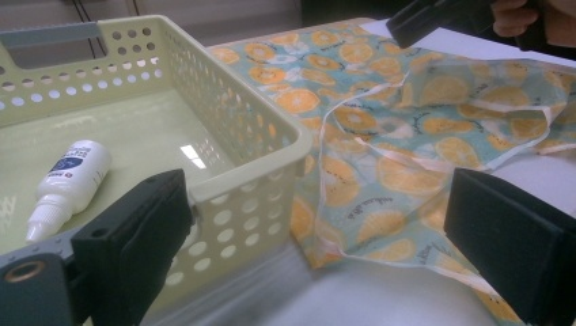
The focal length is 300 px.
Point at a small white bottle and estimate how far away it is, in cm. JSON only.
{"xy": [68, 182], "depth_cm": 19.4}
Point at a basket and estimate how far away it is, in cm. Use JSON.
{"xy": [223, 136], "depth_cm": 25.8}
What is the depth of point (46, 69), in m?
0.292
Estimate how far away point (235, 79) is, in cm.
20.0
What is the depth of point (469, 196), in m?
0.082
